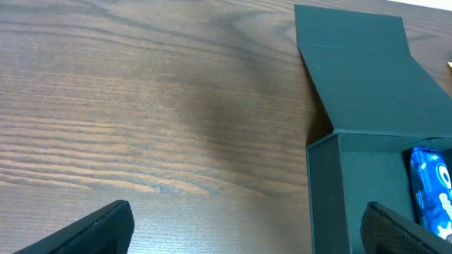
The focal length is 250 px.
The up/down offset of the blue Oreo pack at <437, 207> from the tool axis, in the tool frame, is 6 in down.
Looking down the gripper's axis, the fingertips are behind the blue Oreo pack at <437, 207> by 6 in.
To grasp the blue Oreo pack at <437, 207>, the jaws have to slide right.
